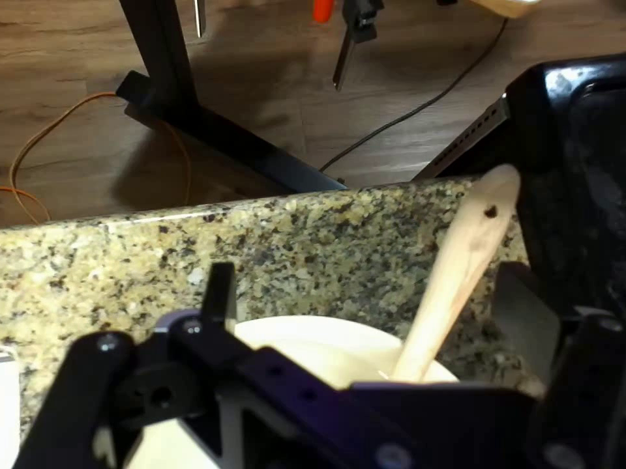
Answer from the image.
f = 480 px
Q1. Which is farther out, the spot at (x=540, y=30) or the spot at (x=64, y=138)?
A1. The more distant is the spot at (x=540, y=30).

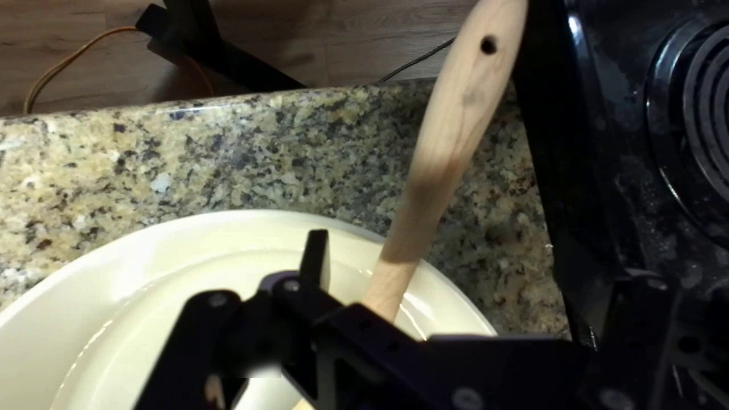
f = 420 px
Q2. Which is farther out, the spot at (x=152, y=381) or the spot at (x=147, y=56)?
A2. The more distant is the spot at (x=147, y=56).

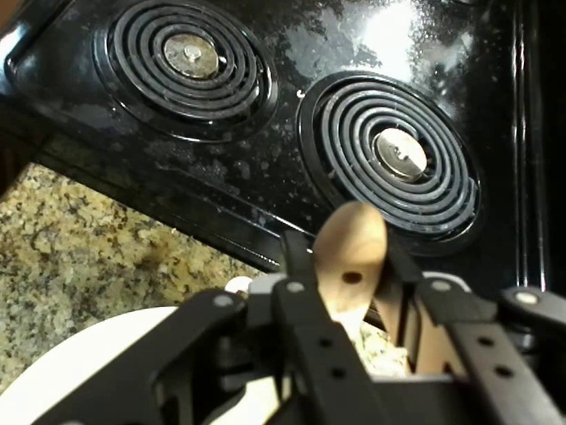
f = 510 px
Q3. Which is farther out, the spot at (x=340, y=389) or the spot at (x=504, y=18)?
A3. The more distant is the spot at (x=504, y=18).

